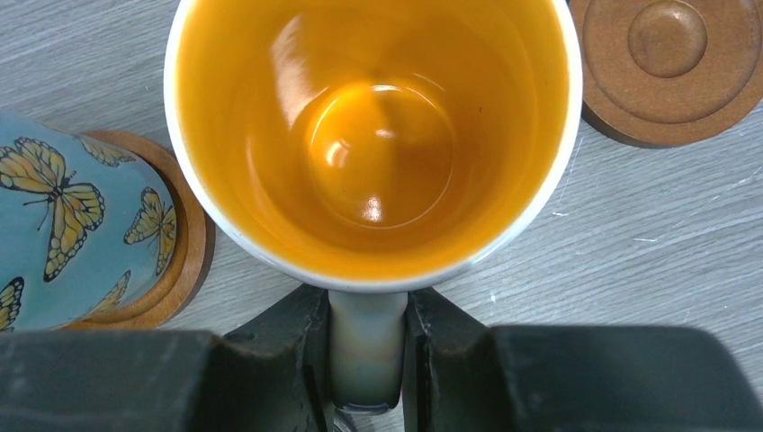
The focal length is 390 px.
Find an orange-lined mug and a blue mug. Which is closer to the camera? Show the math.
Orange-lined mug: at (373, 144), depth ≈ 15.7 cm
Blue mug: at (64, 234), depth ≈ 12.3 cm
Comparison: 12.3 < 15.7
Answer: blue mug
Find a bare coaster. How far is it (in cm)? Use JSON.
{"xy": [670, 64], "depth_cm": 20.3}
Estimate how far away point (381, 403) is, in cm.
10.4
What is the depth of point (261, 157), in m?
0.117
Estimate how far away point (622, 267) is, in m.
0.206
